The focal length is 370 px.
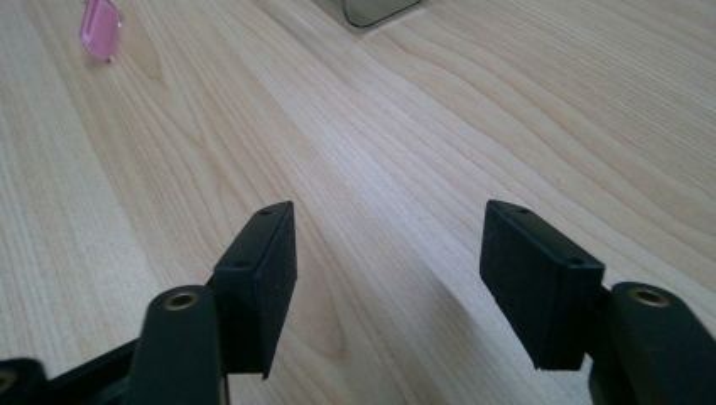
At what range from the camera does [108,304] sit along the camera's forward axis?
0.403 ft

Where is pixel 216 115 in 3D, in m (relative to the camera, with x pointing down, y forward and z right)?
(-0.039, 0.164, -0.063)

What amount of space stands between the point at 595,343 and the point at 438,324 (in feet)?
0.18

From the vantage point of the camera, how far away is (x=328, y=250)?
130 mm

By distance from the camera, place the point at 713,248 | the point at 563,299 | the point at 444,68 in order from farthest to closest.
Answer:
the point at 444,68 > the point at 713,248 > the point at 563,299

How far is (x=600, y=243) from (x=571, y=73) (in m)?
0.09

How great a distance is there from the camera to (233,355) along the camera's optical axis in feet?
0.23

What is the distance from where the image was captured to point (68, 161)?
0.15 m

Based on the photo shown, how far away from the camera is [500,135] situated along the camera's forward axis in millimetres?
154

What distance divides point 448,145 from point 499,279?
76mm

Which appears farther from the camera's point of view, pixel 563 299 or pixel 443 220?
pixel 443 220

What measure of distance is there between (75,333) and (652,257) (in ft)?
0.64

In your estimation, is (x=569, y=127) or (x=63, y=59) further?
(x=63, y=59)

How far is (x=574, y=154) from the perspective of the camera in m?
0.15

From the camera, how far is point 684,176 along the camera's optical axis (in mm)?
143

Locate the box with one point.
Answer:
(372, 7)

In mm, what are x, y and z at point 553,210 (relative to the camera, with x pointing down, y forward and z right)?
(3, 136, 73)

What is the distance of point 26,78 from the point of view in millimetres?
182
